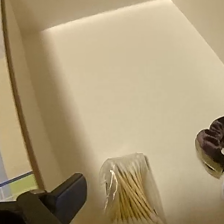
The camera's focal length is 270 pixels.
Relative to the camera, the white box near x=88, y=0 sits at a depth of 36.6 cm.
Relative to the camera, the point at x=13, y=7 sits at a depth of 32.6 cm.
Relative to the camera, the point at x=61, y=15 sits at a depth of 37.1 cm.
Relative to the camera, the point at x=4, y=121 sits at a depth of 31.1 cm.
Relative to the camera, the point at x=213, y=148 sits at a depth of 24.7 cm.
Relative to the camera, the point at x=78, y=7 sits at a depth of 37.0 cm.
